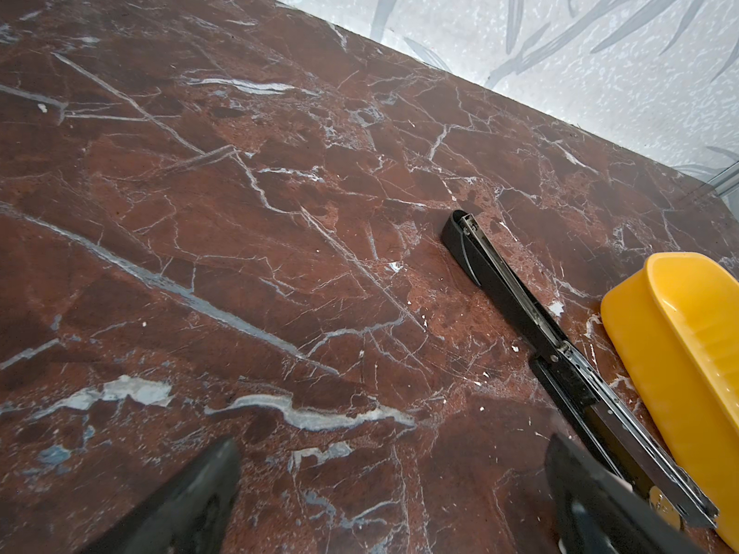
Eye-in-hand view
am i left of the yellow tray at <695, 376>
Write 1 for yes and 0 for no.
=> 1
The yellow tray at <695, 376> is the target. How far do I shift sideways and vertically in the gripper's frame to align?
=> right by 0.244 m and down by 0.089 m
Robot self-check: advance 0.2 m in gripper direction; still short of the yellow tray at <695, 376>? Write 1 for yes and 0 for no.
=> 0
